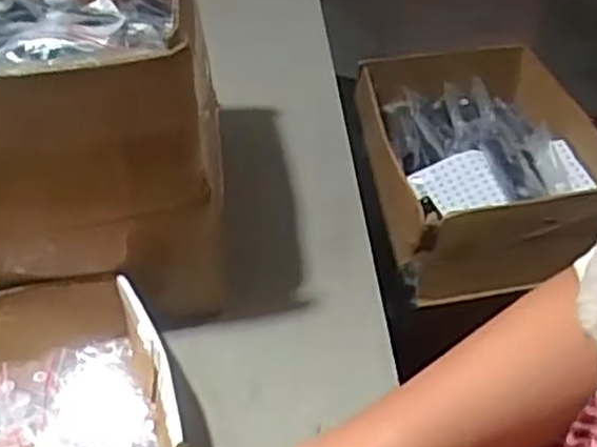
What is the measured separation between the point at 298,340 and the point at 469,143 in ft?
1.607

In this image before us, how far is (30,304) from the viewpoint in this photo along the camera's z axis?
565 mm

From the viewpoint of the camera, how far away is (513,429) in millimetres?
421

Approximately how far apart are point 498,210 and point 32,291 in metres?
0.500

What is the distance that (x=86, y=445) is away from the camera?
0.523 metres

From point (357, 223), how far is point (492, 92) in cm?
48.7

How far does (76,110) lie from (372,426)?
25.3cm

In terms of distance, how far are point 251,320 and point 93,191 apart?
178mm

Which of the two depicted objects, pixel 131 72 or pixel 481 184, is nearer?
pixel 131 72

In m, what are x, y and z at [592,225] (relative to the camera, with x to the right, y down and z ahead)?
(0.315, 0.002, 0.877)

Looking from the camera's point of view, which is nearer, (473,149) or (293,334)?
(293,334)

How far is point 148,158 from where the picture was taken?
0.507 m

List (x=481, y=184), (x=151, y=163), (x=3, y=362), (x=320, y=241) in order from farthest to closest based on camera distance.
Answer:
(x=481, y=184) > (x=320, y=241) > (x=3, y=362) > (x=151, y=163)

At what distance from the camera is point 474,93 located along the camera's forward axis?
3.569ft

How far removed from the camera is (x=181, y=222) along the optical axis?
21.88 inches

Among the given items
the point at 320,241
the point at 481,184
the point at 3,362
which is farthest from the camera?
the point at 481,184

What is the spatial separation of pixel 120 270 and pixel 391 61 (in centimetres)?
59.5

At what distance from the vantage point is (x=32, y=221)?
527 millimetres

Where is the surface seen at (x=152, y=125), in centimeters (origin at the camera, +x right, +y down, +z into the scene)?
(-9.3, -6.2, 48.6)

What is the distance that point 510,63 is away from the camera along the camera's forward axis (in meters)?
1.065

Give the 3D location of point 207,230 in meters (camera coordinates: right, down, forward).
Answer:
(-0.068, 0.005, 0.572)

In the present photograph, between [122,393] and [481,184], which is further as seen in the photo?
[481,184]

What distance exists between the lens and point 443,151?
3.343 feet
